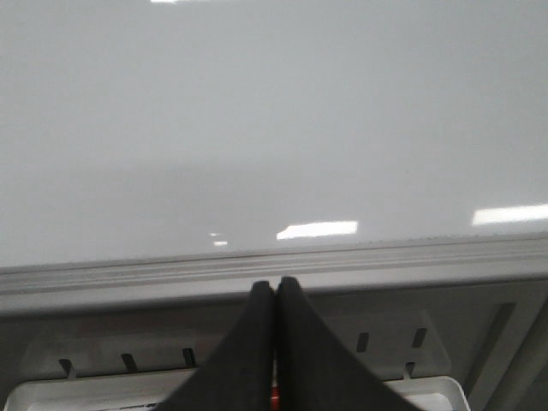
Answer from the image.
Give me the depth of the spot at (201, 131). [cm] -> Looks like 23.1 centimeters.
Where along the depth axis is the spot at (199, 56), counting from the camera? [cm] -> The spot at (199, 56) sits about 23.2 centimeters away.
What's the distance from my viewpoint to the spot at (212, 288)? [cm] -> 22.0 centimeters, roughly.
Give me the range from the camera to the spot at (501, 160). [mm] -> The camera is 245 millimeters from the spot at (501, 160).
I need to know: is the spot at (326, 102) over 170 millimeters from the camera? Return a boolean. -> True
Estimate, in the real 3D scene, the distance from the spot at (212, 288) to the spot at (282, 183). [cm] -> Roughly 7.0 centimeters in a straight line.
